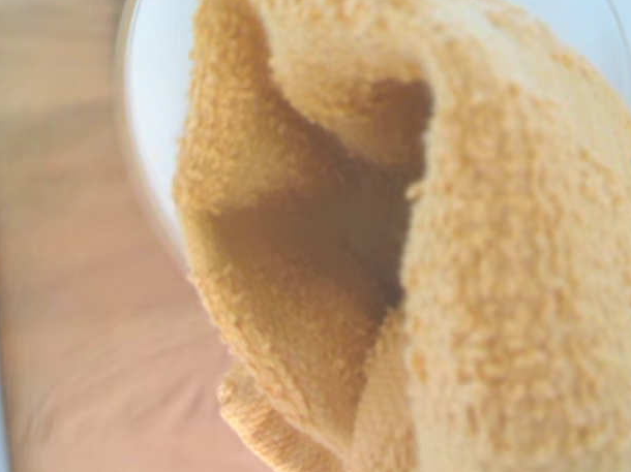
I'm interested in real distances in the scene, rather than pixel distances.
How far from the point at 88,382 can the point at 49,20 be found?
0.16 m

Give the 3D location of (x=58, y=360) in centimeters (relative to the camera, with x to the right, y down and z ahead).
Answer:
(-10.9, 5.3, 26.9)

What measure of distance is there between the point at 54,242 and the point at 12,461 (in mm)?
93

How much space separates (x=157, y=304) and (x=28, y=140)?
0.09 metres

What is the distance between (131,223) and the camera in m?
0.28

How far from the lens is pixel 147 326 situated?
274 millimetres

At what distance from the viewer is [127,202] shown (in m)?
0.28

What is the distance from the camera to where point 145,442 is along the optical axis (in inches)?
10.53

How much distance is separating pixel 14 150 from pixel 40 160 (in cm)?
1.1

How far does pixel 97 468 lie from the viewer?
0.27 m

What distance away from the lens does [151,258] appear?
277 mm

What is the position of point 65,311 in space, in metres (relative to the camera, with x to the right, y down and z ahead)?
(-0.108, 0.033, 0.272)

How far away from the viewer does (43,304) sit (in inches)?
10.67

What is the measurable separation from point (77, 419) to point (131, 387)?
2.5 cm

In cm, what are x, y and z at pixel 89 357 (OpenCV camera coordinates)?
(-9.7, 5.2, 27.0)

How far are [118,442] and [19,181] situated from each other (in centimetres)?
12.0

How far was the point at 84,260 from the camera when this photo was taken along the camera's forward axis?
0.28m

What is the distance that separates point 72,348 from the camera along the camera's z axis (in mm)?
270
